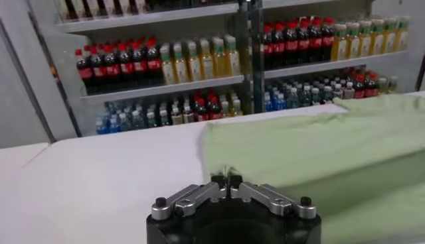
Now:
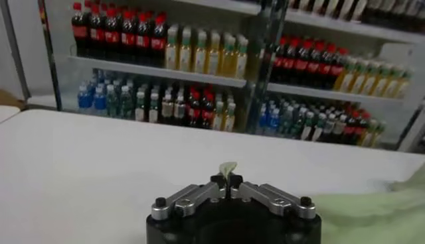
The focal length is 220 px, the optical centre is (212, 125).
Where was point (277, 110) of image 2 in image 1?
[282, 95]
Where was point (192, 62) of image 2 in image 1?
[189, 72]
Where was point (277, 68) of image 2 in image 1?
[270, 55]
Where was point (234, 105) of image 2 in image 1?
[238, 101]
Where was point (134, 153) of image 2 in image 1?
[148, 154]
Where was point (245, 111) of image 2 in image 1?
[250, 103]
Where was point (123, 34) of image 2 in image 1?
[122, 64]
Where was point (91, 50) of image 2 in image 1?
[98, 86]
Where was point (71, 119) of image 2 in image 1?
[91, 141]
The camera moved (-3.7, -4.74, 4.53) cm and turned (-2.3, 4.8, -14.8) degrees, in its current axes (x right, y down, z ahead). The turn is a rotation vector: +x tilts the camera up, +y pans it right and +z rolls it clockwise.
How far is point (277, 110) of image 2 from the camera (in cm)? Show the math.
Match in image 1: (282, 95)
Lens distortion: small
Without the rotation = (282, 95) rotated by (2.3, -4.8, 14.8) degrees = (269, 103)
Parallax in x = 269 − 277 = -8 px, too small to triangulate
Depth ≈ 128.4 cm
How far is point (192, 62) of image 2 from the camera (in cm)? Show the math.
Match in image 1: (189, 72)
Lens distortion: small
Without the rotation = (189, 72) rotated by (2.3, -4.8, 14.8) degrees = (186, 55)
Parallax in y = 55 − 62 = -7 px, too small to triangulate
Depth ≈ 113.5 cm
